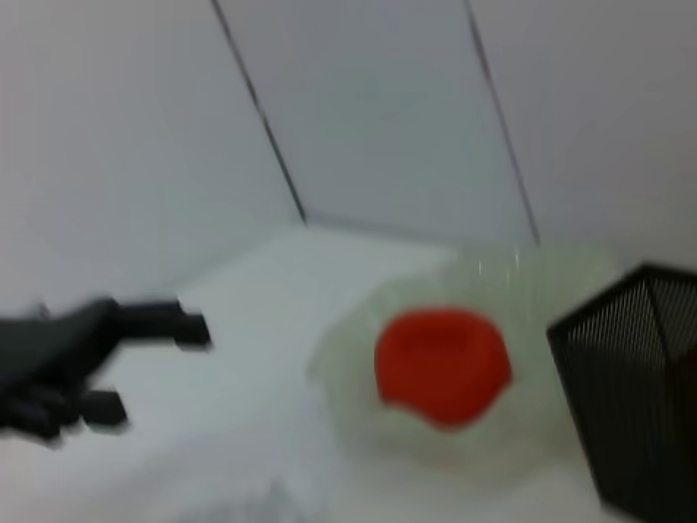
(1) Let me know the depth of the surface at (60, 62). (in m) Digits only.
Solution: 0.887
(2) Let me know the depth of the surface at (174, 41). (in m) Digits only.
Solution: 0.943
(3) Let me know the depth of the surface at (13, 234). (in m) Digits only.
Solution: 0.902
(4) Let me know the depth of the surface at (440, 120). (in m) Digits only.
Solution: 0.767
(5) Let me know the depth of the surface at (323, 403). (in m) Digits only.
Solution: 0.609
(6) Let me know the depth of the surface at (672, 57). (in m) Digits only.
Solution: 0.545
